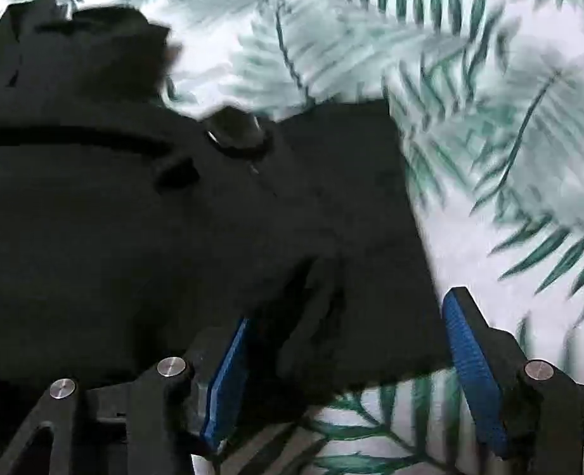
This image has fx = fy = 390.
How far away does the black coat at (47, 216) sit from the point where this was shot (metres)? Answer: That's 0.138 m.
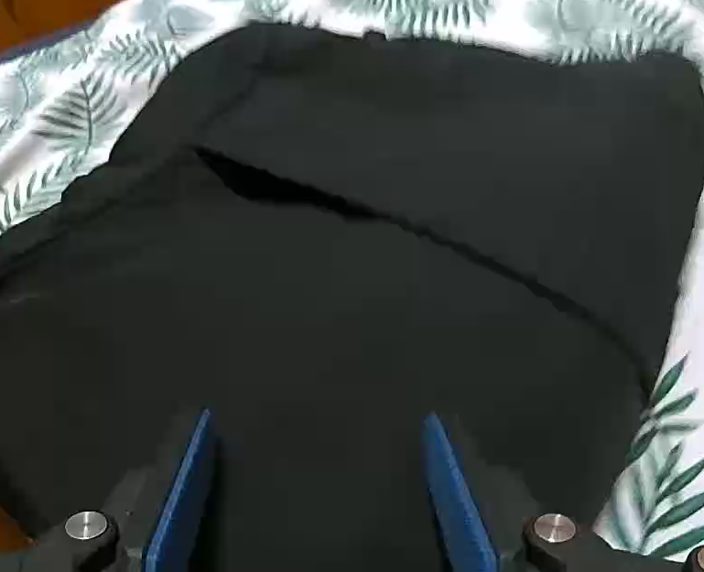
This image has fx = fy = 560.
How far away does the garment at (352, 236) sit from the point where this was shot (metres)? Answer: That's 0.166 m.
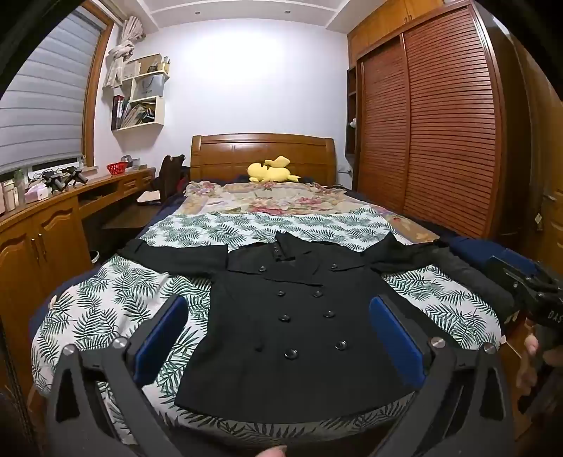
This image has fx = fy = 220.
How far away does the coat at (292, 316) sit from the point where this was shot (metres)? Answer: That's 0.426 m.
